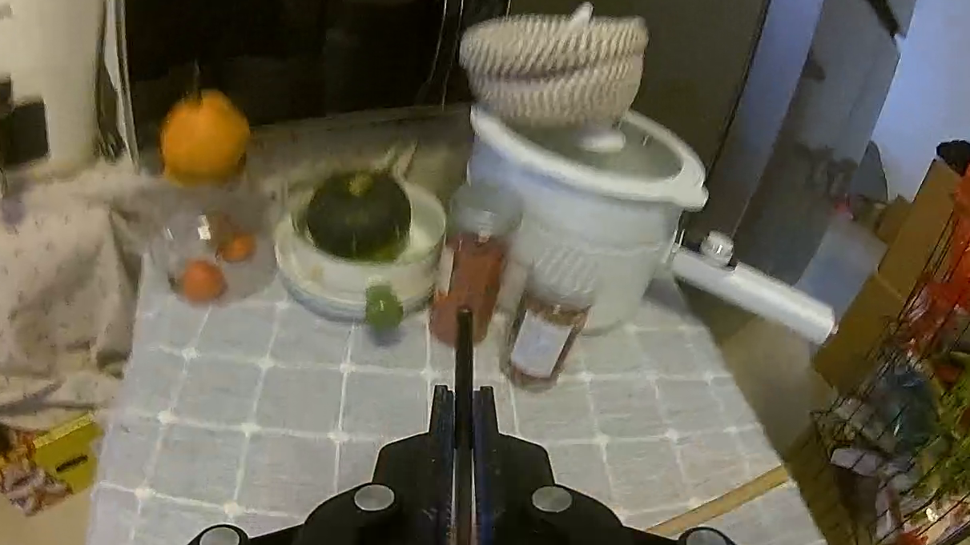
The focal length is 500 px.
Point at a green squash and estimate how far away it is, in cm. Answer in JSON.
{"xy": [357, 215], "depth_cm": 43.6}
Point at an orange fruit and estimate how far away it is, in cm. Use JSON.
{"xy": [202, 280], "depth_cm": 43.1}
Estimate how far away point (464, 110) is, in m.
0.614
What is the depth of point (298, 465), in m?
0.336
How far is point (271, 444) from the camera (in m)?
0.343
